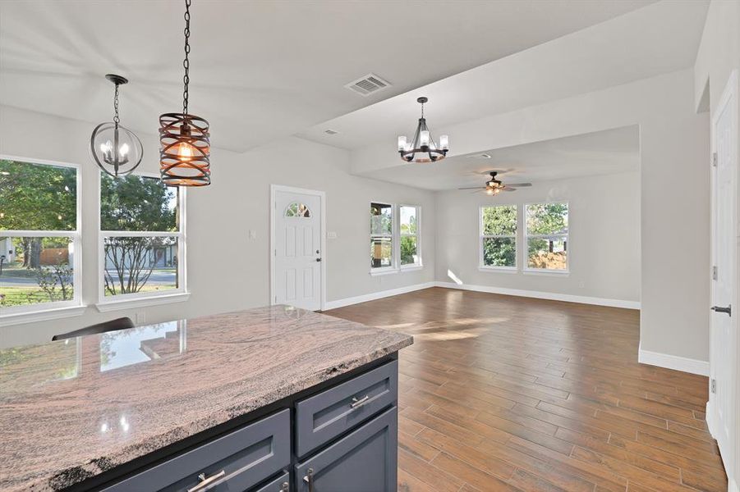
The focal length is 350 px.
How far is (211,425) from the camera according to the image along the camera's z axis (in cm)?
84

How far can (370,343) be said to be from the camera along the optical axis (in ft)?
4.56

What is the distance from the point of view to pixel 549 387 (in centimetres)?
300

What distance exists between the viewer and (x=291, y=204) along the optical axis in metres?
5.61

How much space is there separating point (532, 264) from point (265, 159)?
5.76 m

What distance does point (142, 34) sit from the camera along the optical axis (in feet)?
6.99

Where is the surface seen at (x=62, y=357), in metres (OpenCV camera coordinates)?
(-1.15, 0.42, 1.29)

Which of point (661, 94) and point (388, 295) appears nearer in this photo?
point (661, 94)

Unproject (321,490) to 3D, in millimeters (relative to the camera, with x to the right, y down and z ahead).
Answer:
(-156, 790, 1118)

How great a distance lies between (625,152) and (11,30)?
246 inches

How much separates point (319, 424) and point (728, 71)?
2.61 meters

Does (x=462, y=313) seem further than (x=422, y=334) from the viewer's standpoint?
Yes

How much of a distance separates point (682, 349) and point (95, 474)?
441cm

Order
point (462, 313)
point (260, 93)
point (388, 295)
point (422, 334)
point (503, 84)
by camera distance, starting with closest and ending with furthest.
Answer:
1. point (260, 93)
2. point (503, 84)
3. point (422, 334)
4. point (462, 313)
5. point (388, 295)

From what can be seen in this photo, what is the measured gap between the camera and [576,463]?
2.01 metres

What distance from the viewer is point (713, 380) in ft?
7.45

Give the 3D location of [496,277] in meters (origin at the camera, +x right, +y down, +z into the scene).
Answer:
(2.89, 0.72, 7.92)

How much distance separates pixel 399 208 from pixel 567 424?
5852 mm

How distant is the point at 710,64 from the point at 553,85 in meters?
1.37

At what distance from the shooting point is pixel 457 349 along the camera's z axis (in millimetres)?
4016

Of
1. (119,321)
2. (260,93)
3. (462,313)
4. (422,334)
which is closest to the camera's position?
(119,321)

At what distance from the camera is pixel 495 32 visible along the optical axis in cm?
210

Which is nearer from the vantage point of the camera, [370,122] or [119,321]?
[119,321]
